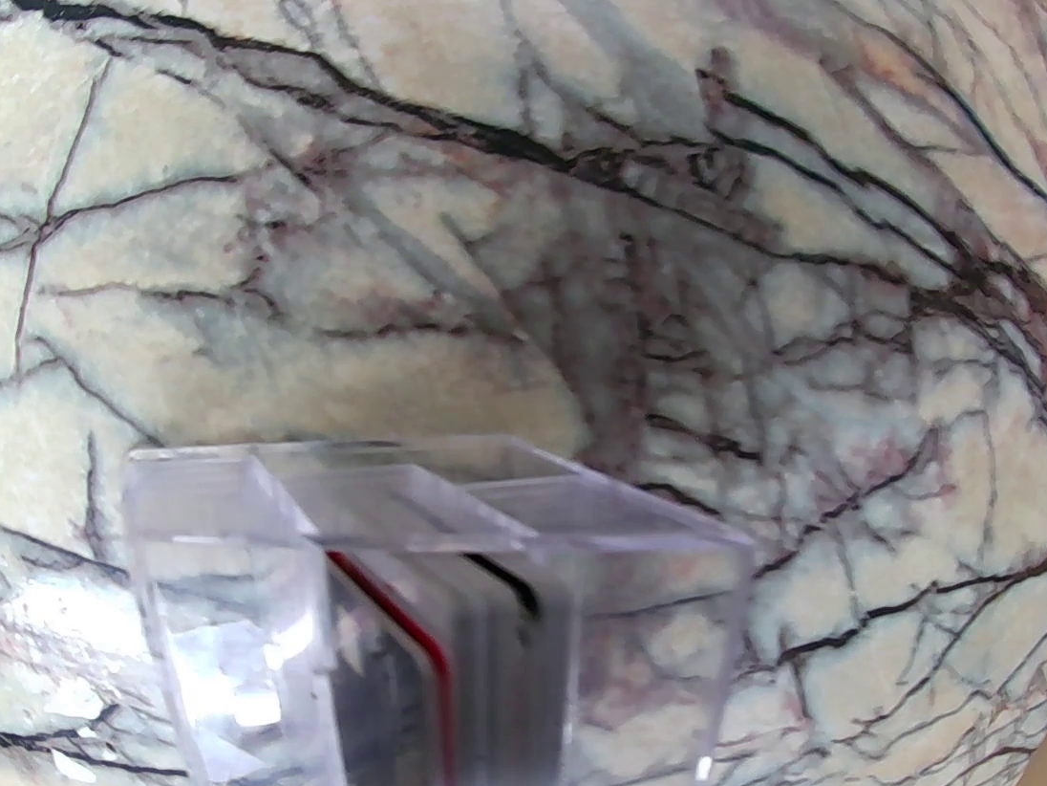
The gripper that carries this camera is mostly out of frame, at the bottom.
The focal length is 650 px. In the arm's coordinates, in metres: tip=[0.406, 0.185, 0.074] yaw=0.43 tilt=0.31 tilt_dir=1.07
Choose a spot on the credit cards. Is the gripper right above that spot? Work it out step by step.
Credit cards: pixel (494, 659)
Spot straight below the gripper: (534, 781)
Error right in the image ≈ -0.005 m
Error up in the image ≈ 0.024 m
Image right, in the arm's axes = (cos(yaw), sin(yaw)) = (cos(0.43), sin(0.43)) = (0.909, 0.417)
Image up, in the arm's axes = (-sin(yaw), cos(yaw)) = (-0.417, 0.909)
Move = error right × image right + error up × image up = -0.005 × (0.909, 0.417) + 0.024 × (-0.417, 0.909) = (-0.015, 0.020) m
Goal = tip + move = (0.406, 0.185) + (-0.015, 0.020) = (0.391, 0.205) m
Distance to move = √((-0.015)² + 0.020²) = 0.025 m
Lined up (within 0.02 m)? 0.025 ≥ 0.02, so no
